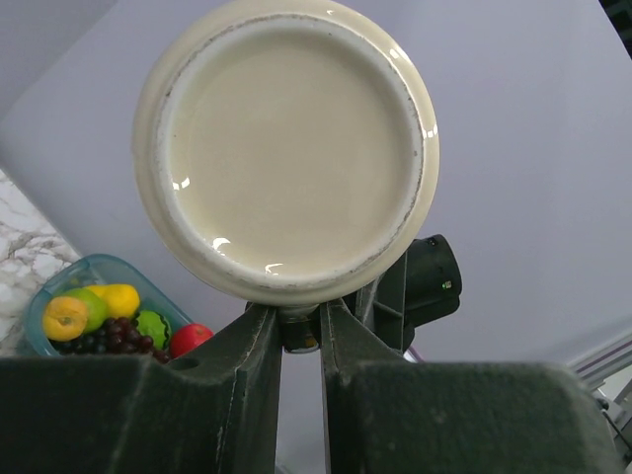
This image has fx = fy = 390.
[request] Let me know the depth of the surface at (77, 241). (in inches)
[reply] 29.3 inches, roughly.
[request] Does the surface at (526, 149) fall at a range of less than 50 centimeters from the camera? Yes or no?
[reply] No
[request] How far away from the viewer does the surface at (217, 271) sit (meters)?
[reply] About 0.101 meters from the camera.
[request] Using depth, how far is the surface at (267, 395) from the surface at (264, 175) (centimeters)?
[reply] approx 5.5 centimeters
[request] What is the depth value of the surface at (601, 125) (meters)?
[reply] I'd say 0.617 meters.
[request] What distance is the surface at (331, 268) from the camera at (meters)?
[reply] It's 0.107 meters away.
